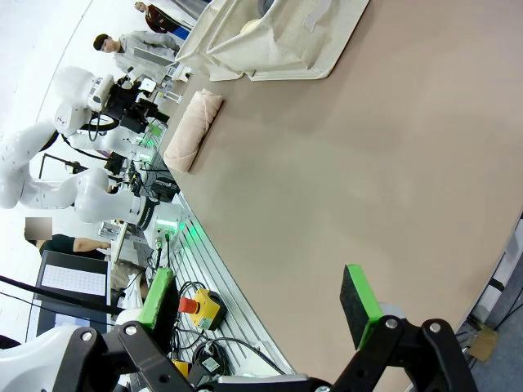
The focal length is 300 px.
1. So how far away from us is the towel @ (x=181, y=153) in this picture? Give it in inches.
27.9 inches
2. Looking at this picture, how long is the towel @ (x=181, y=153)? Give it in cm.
21.3 centimeters
